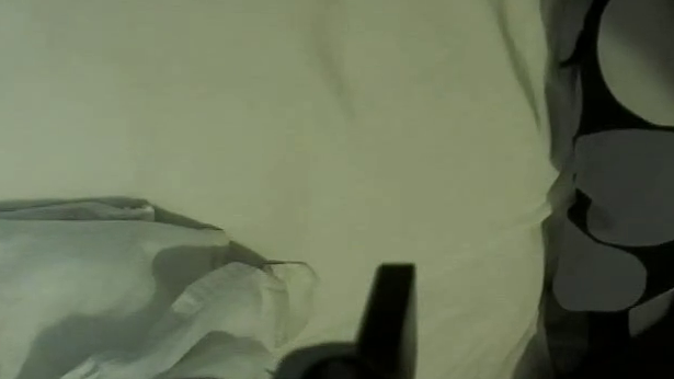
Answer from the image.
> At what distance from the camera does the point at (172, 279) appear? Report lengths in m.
0.379 meters, roughly.
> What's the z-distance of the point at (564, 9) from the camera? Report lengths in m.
It's roughly 0.417 meters from the lens.
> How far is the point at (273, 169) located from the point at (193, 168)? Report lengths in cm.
Roughly 3.8 centimeters.
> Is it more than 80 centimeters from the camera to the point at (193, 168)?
No.
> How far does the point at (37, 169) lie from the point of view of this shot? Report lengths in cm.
The camera is 37.6 centimeters from the point at (37, 169).
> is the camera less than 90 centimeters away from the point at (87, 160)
Yes.
